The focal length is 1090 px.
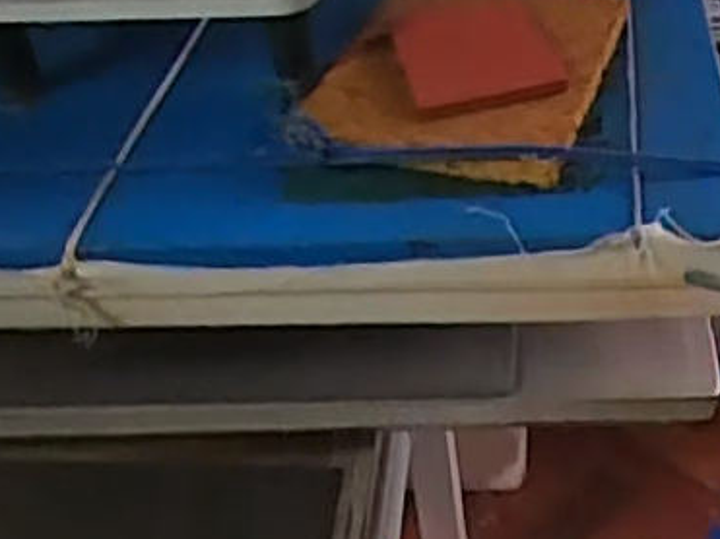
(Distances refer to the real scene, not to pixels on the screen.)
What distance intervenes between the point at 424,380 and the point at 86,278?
0.187 meters

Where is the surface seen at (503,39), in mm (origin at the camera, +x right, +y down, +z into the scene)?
(76, -123, 572)

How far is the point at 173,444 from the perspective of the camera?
67.2 cm

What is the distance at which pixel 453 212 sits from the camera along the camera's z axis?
0.504 meters

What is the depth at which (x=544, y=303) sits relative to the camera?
0.504 meters

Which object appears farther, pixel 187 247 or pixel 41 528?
pixel 41 528

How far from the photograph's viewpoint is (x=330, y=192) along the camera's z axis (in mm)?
521

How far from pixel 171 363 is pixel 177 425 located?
3.7 cm

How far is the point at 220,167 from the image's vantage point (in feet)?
1.784

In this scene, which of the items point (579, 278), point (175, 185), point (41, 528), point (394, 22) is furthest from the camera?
point (41, 528)

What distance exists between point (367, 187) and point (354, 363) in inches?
4.94

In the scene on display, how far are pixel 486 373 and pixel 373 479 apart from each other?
0.109 metres

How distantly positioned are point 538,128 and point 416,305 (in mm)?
105

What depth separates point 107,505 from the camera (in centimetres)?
92.9

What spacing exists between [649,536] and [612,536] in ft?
0.201

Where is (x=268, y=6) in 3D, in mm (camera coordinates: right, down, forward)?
(-45, -131, 546)

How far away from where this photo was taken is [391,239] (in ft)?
1.634

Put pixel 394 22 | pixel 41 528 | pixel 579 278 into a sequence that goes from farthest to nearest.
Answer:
pixel 41 528
pixel 394 22
pixel 579 278

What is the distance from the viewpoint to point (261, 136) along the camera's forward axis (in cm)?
54.9

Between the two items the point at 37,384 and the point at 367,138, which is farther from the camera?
the point at 37,384

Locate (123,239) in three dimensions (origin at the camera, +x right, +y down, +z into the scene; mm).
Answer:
(-107, -15, 525)

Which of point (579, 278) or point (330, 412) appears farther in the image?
point (330, 412)

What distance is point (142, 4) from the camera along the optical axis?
55.3cm
